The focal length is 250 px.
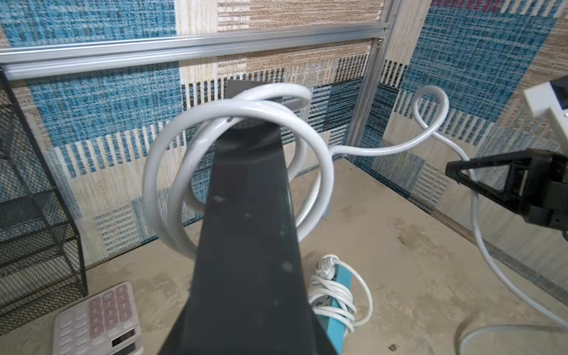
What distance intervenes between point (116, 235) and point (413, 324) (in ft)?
1.856

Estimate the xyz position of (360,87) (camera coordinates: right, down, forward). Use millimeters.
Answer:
(222, -253, 770)

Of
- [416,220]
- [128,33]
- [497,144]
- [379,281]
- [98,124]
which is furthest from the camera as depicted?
[416,220]

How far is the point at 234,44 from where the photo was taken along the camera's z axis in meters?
0.418

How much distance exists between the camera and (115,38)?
0.304m

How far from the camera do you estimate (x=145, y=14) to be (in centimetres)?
31.6

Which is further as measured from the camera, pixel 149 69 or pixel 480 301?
pixel 480 301

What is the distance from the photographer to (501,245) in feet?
2.224

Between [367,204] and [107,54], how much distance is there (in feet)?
2.143

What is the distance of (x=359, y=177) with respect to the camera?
80.0cm

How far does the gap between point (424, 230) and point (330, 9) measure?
0.535m

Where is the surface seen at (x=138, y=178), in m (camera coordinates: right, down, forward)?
(-0.274, 0.003, 0.437)

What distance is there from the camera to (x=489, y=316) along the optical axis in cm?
54.0

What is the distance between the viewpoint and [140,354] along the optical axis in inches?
14.77

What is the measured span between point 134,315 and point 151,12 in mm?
453

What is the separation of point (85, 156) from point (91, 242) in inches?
6.58

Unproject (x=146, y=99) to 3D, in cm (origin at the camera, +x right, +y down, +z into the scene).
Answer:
(-22.8, -12.0, 37.8)

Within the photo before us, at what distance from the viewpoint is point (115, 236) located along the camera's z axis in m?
0.458

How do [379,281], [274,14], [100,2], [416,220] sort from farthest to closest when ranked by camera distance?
[416,220] > [379,281] > [274,14] > [100,2]

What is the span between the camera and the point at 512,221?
0.648 meters

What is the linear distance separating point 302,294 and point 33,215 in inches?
18.23

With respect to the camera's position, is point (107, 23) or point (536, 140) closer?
point (107, 23)

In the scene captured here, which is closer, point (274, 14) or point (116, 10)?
point (116, 10)
